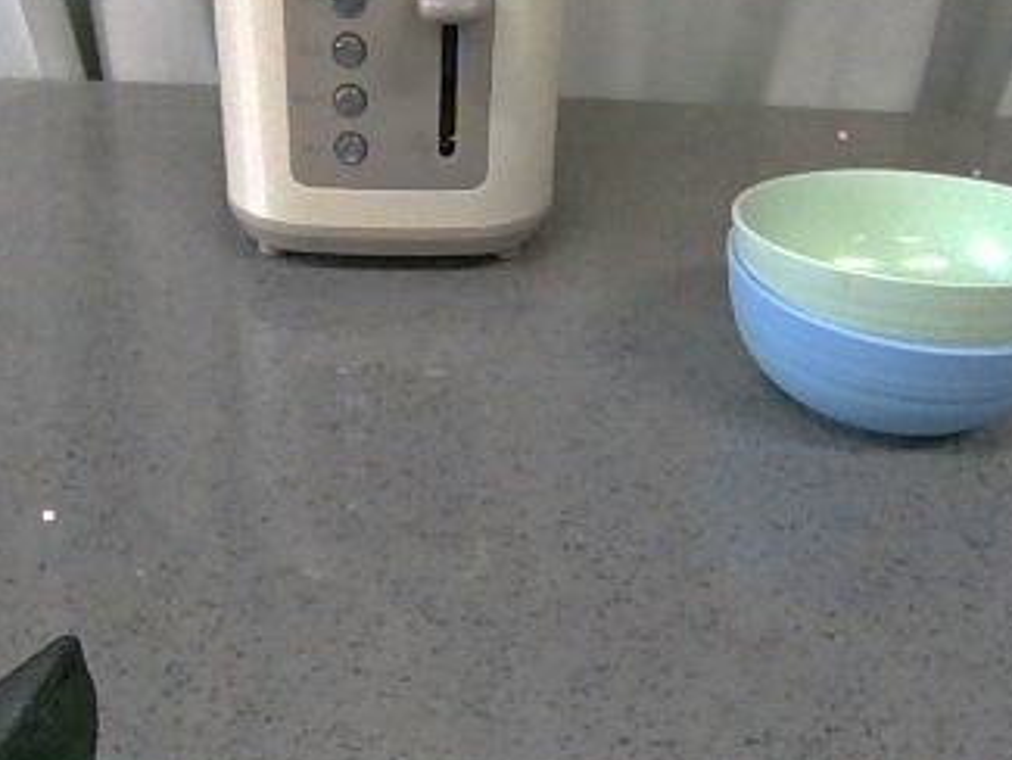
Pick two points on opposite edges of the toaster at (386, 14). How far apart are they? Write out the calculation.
Physical span ≈ 14.3 cm
Edge pixels: (216, 14), (562, 14)
Span in pixels = 562 - 216 = 346 px
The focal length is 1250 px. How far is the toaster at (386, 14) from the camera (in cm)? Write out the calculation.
Distance = focal length · physical span / span in pixels = 1250 · 14.3 / 346 = 51.7 cm
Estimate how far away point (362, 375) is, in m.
0.50
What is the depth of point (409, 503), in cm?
42.5
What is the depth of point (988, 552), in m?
0.41
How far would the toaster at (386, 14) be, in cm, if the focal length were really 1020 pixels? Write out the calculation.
Distance = focal length · physical span / span in pixels = 1020 · 14.3 / 346 = 42.2 cm
